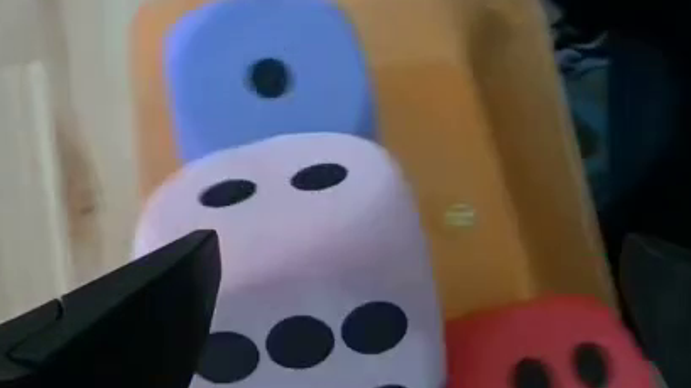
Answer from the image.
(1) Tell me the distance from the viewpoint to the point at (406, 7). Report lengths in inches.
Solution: 12.7 inches
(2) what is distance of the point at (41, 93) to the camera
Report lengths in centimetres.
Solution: 29.4 centimetres
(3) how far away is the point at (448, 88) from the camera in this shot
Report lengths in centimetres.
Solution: 32.4 centimetres
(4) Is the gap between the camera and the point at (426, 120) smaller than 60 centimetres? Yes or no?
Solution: yes
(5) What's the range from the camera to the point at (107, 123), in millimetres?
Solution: 296 millimetres
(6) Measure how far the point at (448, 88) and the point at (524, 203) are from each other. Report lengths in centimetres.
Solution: 8.1 centimetres
